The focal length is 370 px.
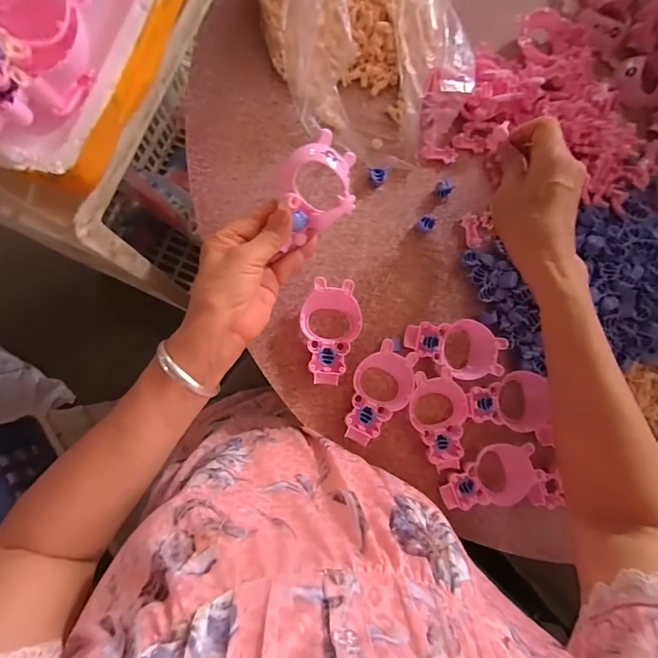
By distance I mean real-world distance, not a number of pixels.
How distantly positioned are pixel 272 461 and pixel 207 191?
0.28 metres

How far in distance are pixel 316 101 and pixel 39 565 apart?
0.47 metres

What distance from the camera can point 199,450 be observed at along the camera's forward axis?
1.258 feet

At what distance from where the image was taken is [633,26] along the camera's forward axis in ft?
1.56

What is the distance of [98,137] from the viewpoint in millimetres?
258

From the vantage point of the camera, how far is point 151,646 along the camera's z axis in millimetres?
171

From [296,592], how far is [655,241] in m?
0.51

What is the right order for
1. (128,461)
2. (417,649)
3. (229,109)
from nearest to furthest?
(417,649) → (128,461) → (229,109)

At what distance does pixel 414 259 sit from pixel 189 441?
33.4 cm

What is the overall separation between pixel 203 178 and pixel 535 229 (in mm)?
319

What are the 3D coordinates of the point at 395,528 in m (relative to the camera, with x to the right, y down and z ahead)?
(0.046, 0.138, 0.258)

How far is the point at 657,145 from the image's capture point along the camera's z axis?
0.46 metres

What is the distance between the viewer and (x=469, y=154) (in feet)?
1.41

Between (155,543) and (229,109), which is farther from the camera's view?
(229,109)

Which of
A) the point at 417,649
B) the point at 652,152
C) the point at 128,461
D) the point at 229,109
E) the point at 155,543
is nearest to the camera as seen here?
the point at 417,649

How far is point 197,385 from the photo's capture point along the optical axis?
0.29 m

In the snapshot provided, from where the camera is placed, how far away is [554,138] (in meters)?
0.29

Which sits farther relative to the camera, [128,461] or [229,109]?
[229,109]

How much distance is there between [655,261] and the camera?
416 mm

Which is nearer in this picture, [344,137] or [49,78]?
[49,78]

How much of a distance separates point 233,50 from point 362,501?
46.5cm

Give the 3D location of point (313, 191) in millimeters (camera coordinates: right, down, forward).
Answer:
(-16, -149, 406)

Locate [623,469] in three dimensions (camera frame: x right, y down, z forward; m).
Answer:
(0.226, 0.108, 0.286)
